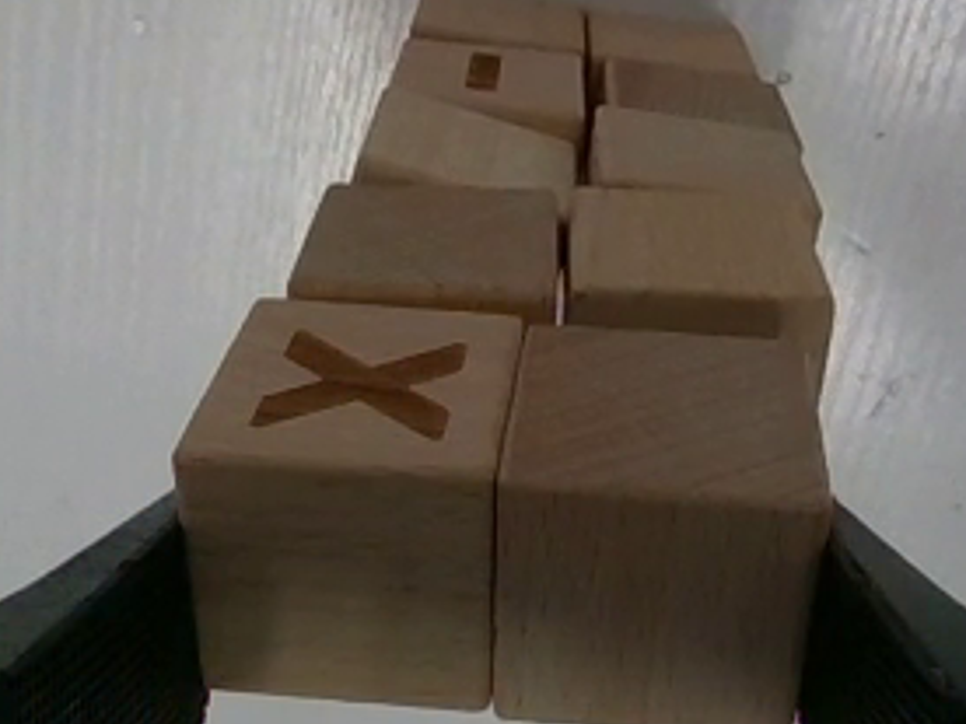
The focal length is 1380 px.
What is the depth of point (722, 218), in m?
0.165
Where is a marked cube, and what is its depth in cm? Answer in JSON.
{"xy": [341, 442], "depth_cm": 12.8}
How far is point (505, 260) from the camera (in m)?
0.157
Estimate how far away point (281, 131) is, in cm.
26.8
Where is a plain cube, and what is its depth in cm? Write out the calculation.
Pixel: (418, 250)
Edge pixels: (306, 238), (557, 258)
Size in the image = sqrt((557 - 306)**2 + (258 - 238)**2) = 252 px
Physical size ~ 3.0 cm
Depth = focal length * physical size / size in the image = 1380 * 3.0 / 252 = 16.4 cm
